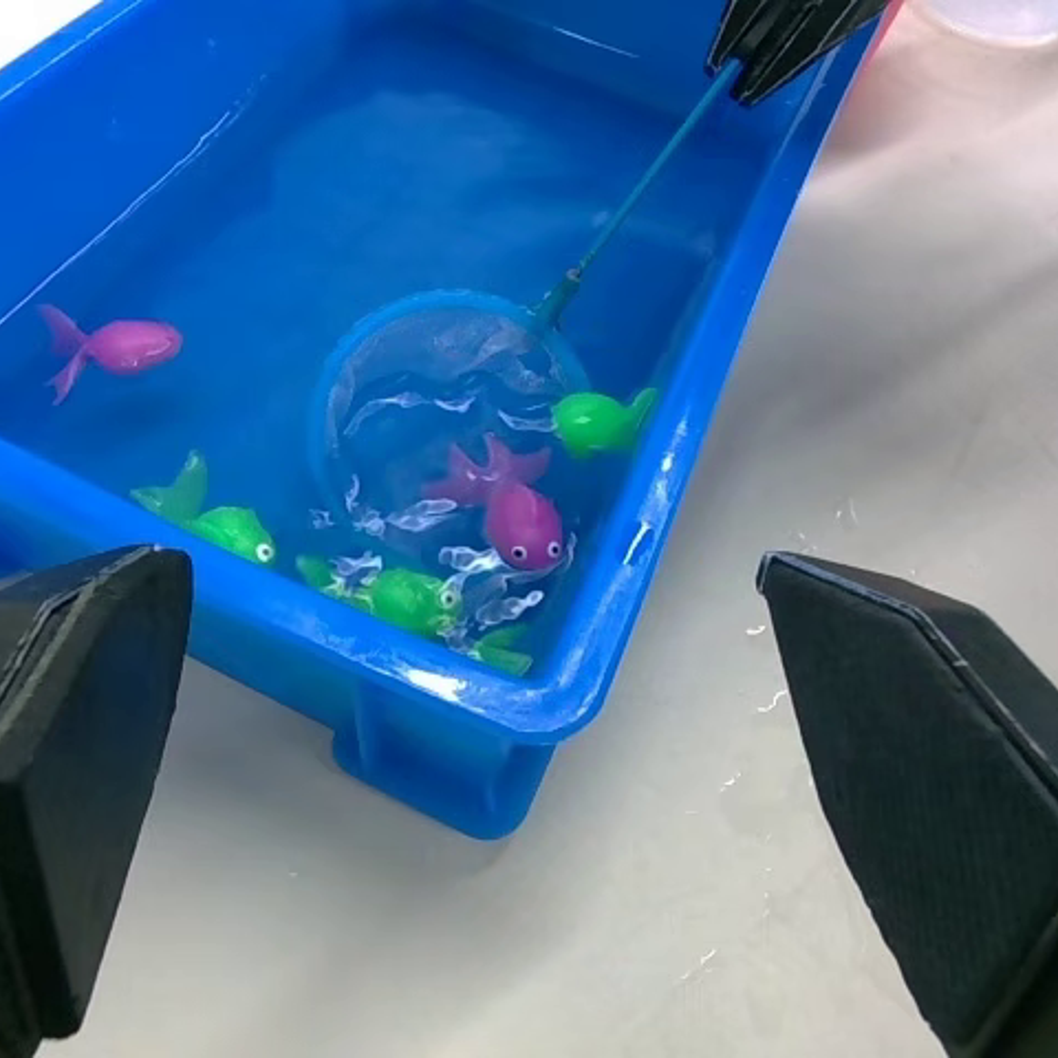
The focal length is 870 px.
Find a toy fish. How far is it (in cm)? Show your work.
Pixel: (408, 600)
Opposite edges: (299, 563), (460, 617)
Apparent size = sqrt((460 - 299)**2 + (617 - 563)**2) = 170 px
Actual size ~ 4.0 cm
Distance = focal length * actual size / apparent size = 870 * 4.0 / 170 = 20.5 cm
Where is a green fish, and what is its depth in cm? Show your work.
Pixel: (591, 419)
Opposite edges: (604, 395), (607, 450)
Apparent size = sqrt((607 - 604)**2 + (450 - 395)**2) = 55 px
Actual size ~ 1.4 cm
Distance = focal length * actual size / apparent size = 870 * 1.4 / 55 = 22.1 cm
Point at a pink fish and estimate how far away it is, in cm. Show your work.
Pixel: (126, 347)
Opposite edges: (59, 353), (181, 337)
Apparent size = sqrt((181 - 59)**2 + (353 - 337)**2) = 123 px
Actual size ~ 3.4 cm
Distance = focal length * actual size / apparent size = 870 * 3.4 / 123 = 24.0 cm
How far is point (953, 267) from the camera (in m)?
0.321
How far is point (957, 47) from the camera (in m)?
0.393
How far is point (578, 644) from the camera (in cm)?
14.0
